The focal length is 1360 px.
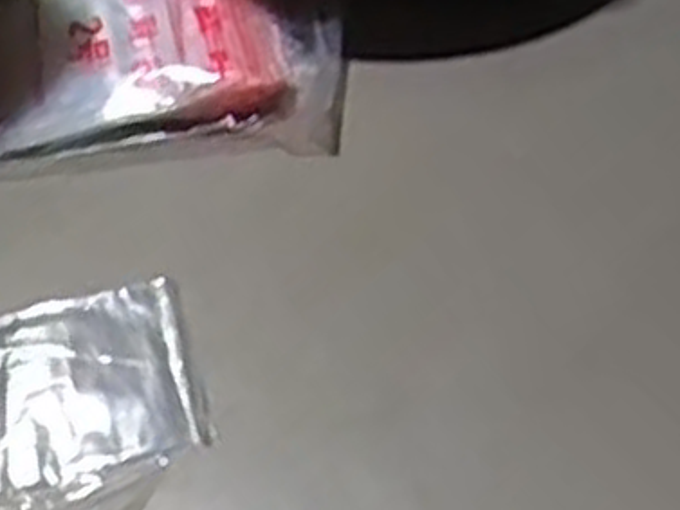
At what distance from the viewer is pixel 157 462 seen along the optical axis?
1.307 ft

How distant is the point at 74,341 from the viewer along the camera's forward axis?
1.400 feet

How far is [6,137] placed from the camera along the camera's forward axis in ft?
1.545

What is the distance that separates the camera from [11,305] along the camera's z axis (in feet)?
1.420

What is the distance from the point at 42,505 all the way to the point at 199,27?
0.191 metres

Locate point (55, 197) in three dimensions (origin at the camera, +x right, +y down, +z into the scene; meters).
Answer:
(-0.097, -0.020, 0.461)

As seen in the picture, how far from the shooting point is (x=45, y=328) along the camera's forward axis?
0.427 meters

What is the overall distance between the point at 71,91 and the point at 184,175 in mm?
52

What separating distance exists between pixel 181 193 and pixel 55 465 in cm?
11.4

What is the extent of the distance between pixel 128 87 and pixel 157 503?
15.8 centimetres

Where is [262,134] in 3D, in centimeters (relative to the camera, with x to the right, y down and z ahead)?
(-2.8, -4.3, 48.4)

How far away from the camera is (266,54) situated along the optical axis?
491 mm

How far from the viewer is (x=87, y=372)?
0.420m

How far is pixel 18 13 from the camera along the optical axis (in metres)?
0.509

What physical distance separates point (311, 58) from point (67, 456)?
180 millimetres

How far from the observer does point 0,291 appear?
43.5 cm

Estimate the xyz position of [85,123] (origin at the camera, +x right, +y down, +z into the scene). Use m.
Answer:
(-0.089, -0.046, 0.474)
